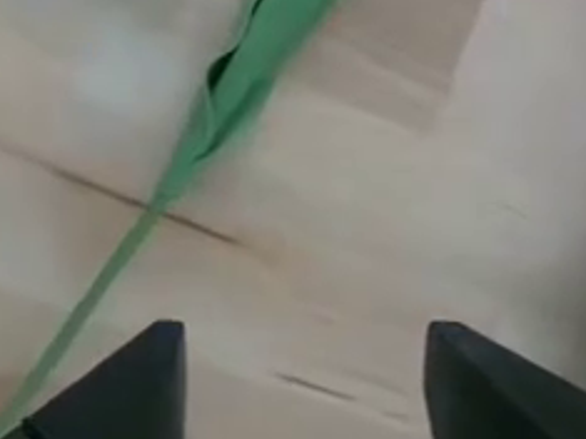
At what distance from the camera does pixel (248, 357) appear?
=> The distance between the camera and pixel (248, 357) comes out to 25.5 cm.
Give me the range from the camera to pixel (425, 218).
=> The camera sees pixel (425, 218) at a depth of 25.5 cm.
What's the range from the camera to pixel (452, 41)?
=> Relative to the camera, pixel (452, 41) sits at a depth of 24.6 cm.
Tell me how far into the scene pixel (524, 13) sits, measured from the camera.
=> The z-distance from the camera to pixel (524, 13) is 24.8 cm.
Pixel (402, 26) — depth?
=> Pixel (402, 26) has a depth from the camera of 24.4 cm.
